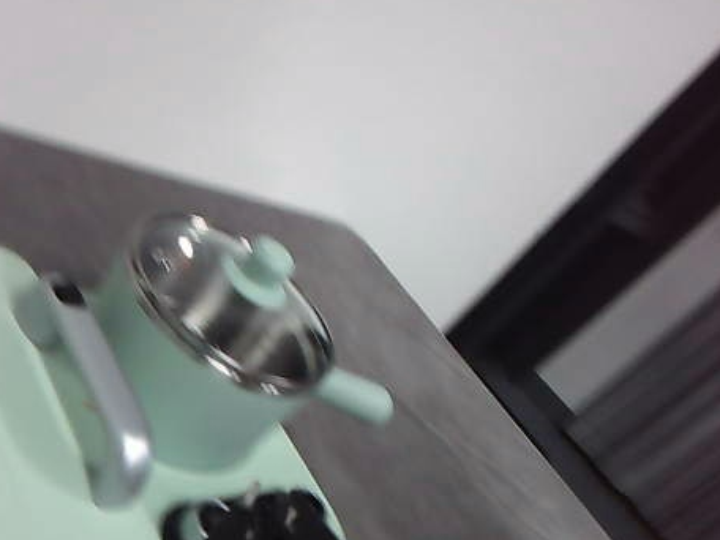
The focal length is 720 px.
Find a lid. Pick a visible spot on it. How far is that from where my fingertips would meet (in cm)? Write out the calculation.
Where the fingertips would meet: at (276, 517), depth ≈ 12.3 cm
Lid: at (221, 289), depth ≈ 44.9 cm
Ahead = object depth − fingertip depth = 44.9 − 12.3 = 32.6 cm
Right of the fingertips ≈ -3.2 cm
Down from the fingertips ≈ -6.4 cm
Total distance = √(ahead² + right² + down²) = √(32.6² + (-3.2)² + (-6.4)²) = 33.4 cm
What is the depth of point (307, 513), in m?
0.110
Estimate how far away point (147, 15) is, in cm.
73.5
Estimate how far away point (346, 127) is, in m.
1.008
